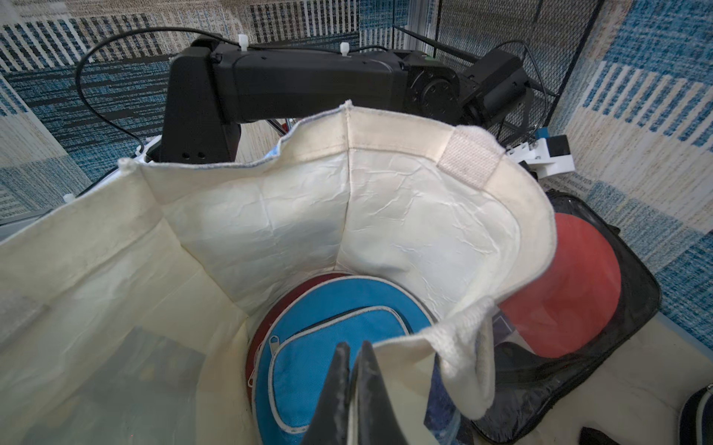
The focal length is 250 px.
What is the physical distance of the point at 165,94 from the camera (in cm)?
53.5

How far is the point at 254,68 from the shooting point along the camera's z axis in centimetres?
21.7

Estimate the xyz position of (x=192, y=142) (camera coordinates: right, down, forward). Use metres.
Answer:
(-0.140, -0.064, 0.220)

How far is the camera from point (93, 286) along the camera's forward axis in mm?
146

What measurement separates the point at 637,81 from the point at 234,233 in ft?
1.804

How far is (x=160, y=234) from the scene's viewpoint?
0.615 ft

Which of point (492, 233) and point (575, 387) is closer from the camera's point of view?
point (492, 233)

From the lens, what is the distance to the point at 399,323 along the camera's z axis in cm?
29.0

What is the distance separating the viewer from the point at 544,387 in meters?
0.292

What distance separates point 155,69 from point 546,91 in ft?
2.421

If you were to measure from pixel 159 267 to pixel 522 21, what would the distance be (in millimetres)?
630

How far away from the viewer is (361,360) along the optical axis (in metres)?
0.088

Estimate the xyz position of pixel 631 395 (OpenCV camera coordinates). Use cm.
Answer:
(33.1, 19.4, 29.5)

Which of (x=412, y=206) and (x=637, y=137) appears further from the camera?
(x=637, y=137)

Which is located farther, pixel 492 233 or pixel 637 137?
pixel 637 137

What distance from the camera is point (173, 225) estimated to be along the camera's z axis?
7.72 inches

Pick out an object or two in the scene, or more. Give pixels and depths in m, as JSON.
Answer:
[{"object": "maroon cover", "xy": [258, 330], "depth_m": 0.313}, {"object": "blue cover", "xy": [309, 309], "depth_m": 0.313}]

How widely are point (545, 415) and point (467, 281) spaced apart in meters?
0.196
